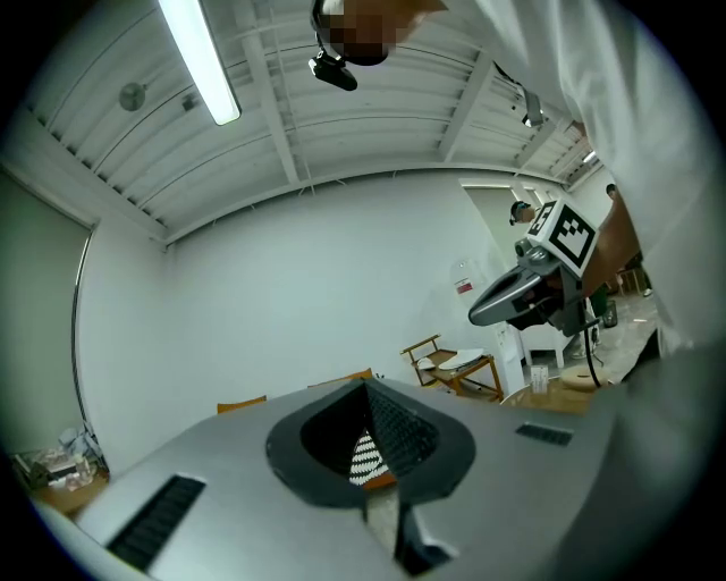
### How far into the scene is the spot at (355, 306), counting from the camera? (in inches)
~64.7 inches

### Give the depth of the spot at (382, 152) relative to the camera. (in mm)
~1822 millimetres

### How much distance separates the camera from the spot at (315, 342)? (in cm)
~155.6 centimetres

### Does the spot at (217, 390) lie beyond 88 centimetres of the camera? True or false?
true

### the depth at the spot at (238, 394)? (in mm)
~1384 millimetres

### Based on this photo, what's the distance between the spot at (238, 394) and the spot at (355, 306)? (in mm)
~1535 millimetres

